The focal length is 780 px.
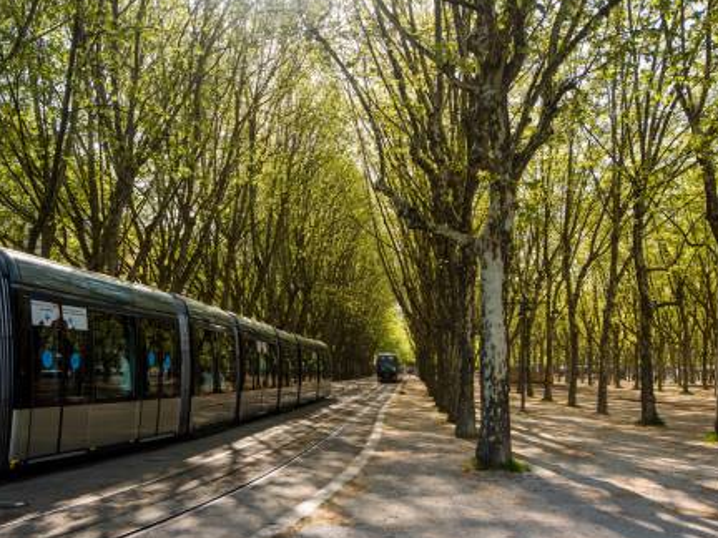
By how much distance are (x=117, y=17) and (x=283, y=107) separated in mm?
10901

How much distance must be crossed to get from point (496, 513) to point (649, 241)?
30.8m

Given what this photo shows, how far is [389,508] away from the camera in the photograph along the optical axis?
27.5 feet

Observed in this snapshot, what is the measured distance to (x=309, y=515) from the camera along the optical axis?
7.87m

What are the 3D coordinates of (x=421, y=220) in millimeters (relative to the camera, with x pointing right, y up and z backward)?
(1011, 798, -12949)

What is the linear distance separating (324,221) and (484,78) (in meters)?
27.6

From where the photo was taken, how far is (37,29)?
1523cm

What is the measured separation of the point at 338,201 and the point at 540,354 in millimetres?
37440

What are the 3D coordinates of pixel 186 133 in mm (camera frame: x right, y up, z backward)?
(-3807, 2993, -17158)

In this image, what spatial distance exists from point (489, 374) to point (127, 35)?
890cm

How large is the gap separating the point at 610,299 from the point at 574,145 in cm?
533

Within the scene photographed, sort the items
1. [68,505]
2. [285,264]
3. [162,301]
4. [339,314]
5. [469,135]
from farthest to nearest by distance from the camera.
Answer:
[339,314]
[285,264]
[162,301]
[469,135]
[68,505]

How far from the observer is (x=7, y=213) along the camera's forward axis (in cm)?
2285

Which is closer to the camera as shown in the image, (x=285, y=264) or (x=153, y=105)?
(x=153, y=105)

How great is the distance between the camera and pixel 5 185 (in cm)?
2211

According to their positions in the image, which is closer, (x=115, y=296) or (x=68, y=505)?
(x=68, y=505)

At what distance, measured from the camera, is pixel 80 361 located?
11056 mm

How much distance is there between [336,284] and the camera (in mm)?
43680

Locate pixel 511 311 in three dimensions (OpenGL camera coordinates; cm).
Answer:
(674, -191, -3528)

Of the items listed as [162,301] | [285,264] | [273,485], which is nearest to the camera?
[273,485]

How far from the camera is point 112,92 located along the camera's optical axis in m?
17.2

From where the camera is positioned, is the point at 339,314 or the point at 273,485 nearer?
the point at 273,485

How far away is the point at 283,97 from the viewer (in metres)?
24.0
